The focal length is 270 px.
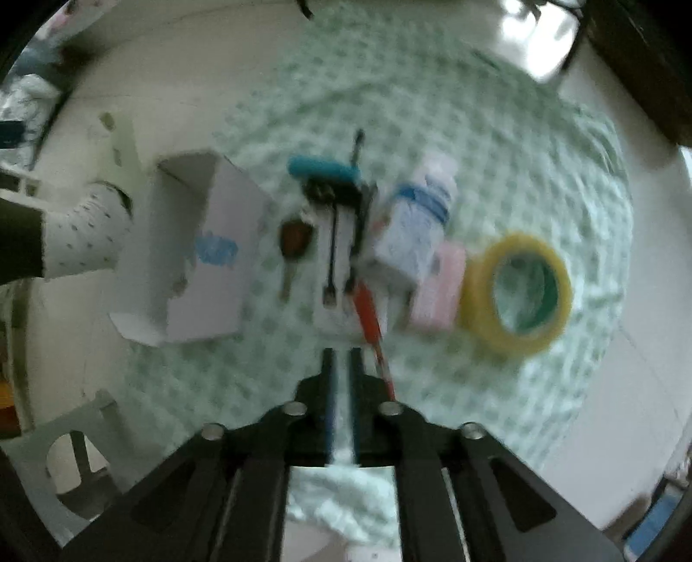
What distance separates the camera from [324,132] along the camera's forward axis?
27.4cm

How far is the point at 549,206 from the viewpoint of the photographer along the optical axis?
0.243m

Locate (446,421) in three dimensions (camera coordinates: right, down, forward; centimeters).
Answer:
(11.6, 14.4, 25.4)

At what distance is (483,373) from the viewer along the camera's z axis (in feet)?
0.816

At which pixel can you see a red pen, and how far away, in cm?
(368, 311), 24.6 cm

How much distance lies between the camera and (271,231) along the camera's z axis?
276 millimetres

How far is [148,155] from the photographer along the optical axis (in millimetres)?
308

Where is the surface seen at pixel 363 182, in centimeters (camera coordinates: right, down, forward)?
(2.2, -11.3, 26.2)

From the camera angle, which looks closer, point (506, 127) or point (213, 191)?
point (213, 191)

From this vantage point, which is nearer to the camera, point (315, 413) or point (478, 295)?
point (315, 413)

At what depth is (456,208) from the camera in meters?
0.258

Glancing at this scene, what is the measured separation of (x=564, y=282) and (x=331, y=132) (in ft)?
1.008

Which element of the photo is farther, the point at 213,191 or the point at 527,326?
the point at 527,326

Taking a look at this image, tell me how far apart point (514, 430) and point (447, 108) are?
0.406 m

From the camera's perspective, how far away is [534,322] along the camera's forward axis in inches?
9.09

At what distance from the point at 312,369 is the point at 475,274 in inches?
7.26

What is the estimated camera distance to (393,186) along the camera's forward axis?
0.266 meters

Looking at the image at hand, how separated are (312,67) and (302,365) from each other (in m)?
0.396
